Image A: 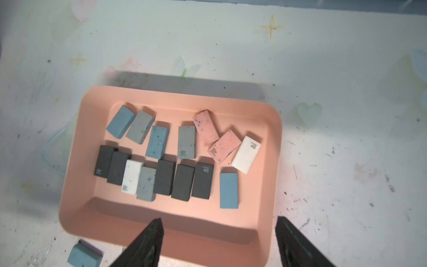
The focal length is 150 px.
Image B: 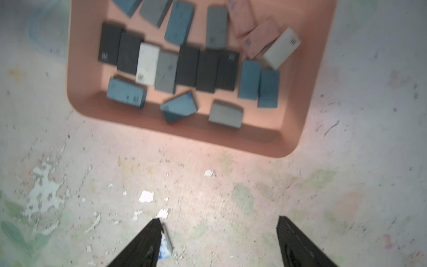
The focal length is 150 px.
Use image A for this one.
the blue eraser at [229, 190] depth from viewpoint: 8 inches
